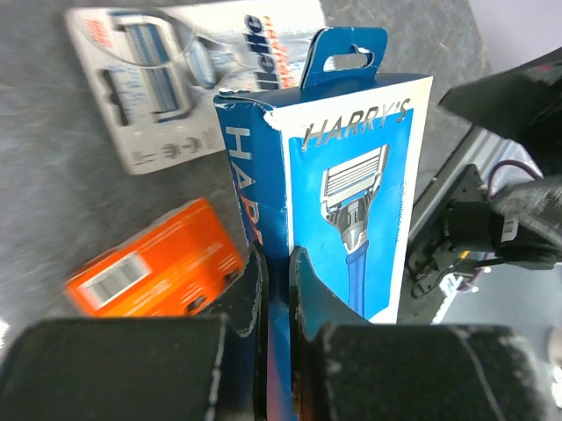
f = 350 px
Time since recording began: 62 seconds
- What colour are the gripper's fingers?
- Black
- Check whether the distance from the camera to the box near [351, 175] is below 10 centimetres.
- No
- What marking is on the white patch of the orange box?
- A barcode
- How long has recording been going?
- 62 seconds
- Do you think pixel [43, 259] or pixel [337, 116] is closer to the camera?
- Pixel [337, 116]
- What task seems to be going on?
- Picking up a boxed product
